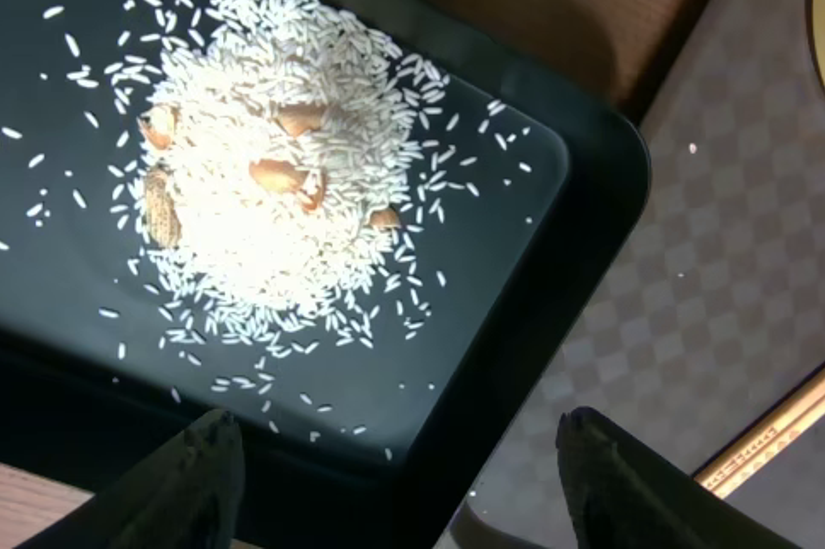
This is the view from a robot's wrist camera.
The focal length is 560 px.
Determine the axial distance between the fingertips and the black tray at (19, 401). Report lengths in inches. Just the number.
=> 3.1
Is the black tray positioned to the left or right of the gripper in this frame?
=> left
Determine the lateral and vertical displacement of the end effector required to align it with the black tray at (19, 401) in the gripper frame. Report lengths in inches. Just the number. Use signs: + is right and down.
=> (-5.2, 2.5)
